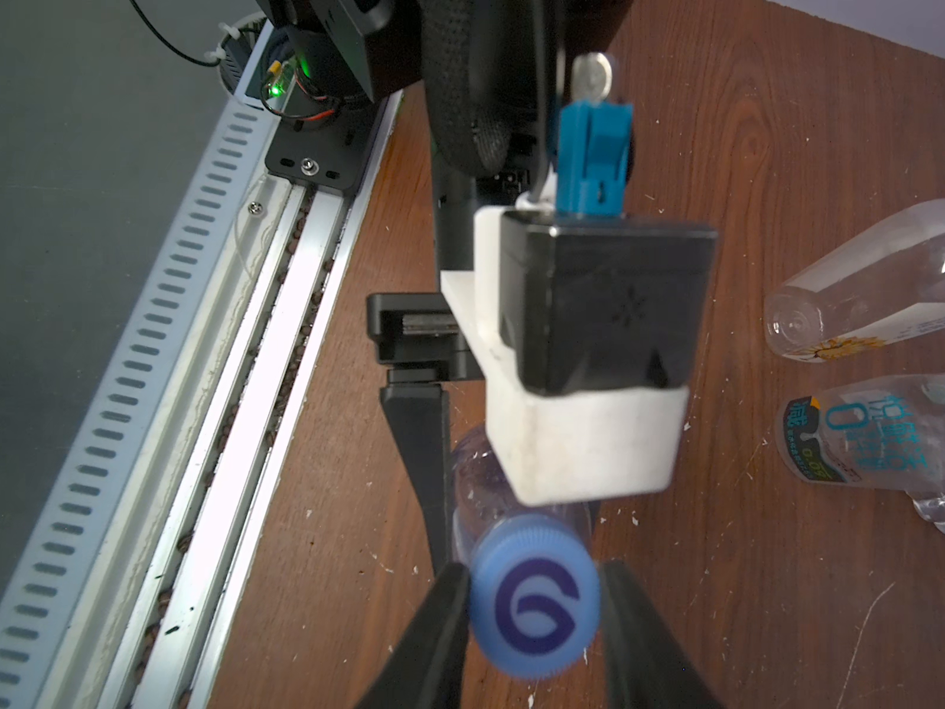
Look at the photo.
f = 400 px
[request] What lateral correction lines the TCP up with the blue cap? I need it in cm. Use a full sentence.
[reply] For the fingers to line up with the blue cap, the hand should shift 0.3 cm right.
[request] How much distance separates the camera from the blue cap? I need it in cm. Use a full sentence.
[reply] The distance between the lens and the blue cap is 8.7 cm.
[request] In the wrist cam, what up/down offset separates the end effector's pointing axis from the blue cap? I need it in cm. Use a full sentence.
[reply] Relative to where the jaws point in the wrist view, the blue cap is 0.7 cm up.
